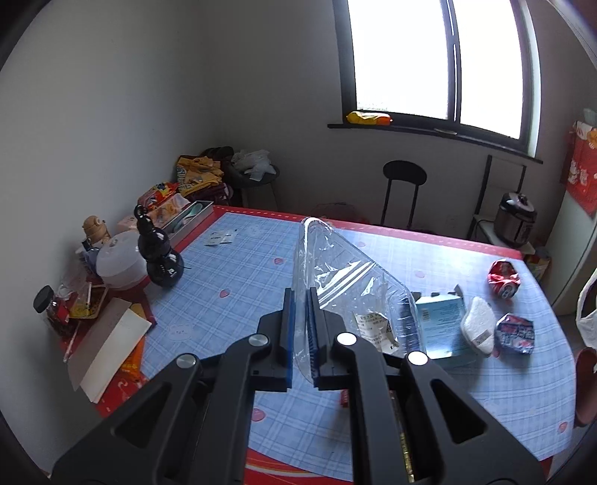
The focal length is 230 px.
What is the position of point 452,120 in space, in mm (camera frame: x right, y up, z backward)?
(958, 743, -1060)

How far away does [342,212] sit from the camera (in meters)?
1.408

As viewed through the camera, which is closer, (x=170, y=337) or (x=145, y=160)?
(x=170, y=337)

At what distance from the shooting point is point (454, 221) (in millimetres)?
1322

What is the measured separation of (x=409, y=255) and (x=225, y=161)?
1068mm

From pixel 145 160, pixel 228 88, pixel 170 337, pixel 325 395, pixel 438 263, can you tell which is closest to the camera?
pixel 325 395

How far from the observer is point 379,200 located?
138.4cm

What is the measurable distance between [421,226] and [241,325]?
1.398 m

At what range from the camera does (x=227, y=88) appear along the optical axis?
1164 mm

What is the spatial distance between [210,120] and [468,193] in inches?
68.67

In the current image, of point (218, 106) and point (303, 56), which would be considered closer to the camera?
point (303, 56)

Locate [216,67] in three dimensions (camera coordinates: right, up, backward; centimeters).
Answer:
(-52.4, 108.3, -108.4)

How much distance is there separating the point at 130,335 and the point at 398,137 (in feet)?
4.708

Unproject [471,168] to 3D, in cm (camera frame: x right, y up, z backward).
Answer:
(107.5, 43.7, -108.3)

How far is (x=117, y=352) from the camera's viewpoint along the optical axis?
0.326 m

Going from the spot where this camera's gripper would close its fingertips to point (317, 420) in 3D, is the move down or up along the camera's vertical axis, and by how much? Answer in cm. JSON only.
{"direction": "down", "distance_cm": 23.9}

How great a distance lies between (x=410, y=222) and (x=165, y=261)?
1140 mm

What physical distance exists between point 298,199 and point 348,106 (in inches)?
27.13

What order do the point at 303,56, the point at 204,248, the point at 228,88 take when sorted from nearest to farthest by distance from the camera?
the point at 204,248 < the point at 303,56 < the point at 228,88

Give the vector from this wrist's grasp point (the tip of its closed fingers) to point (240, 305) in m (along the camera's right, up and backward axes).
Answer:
(-0.126, -0.109, -0.340)

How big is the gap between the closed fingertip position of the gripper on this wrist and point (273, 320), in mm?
40

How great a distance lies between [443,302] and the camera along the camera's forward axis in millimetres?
381

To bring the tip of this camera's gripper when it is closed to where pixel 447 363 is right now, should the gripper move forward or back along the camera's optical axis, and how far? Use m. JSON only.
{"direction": "forward", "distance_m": 0.154}

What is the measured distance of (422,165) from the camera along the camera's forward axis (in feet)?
3.870

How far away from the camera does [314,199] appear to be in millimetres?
1485

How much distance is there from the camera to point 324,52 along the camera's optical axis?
0.943 meters

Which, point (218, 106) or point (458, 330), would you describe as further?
point (218, 106)
